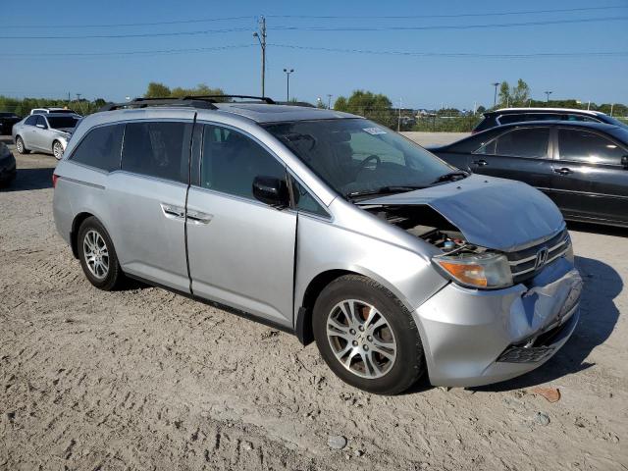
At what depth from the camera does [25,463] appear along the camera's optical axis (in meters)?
2.83

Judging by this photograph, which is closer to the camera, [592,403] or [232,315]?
[592,403]

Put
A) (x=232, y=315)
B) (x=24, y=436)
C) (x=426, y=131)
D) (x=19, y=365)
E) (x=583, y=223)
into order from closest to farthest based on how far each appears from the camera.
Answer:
1. (x=24, y=436)
2. (x=19, y=365)
3. (x=232, y=315)
4. (x=583, y=223)
5. (x=426, y=131)

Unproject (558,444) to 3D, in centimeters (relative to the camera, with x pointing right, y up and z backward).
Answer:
(133, -113, -295)

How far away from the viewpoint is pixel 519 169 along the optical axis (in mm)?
7754

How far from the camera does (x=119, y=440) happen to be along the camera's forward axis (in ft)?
9.89

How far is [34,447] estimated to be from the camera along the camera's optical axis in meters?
2.95

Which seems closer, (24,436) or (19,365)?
(24,436)

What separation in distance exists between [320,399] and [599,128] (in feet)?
19.7

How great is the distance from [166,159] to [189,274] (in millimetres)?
978

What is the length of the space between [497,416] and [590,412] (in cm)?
55

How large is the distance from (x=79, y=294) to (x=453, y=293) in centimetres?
374

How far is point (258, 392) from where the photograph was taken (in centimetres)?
350

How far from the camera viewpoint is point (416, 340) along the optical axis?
3.13 m

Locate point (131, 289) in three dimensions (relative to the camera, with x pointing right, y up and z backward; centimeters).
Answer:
(-178, -53, -534)

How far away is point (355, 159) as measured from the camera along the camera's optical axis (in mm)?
4090

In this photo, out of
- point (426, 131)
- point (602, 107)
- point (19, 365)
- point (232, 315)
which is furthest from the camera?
point (602, 107)

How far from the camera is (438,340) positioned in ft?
10.00

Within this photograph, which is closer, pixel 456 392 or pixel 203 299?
pixel 456 392

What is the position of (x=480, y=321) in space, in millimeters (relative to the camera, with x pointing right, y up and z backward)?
(917, -473, -3008)

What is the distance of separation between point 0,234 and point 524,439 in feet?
24.0

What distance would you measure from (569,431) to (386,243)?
147 centimetres

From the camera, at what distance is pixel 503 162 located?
795 centimetres
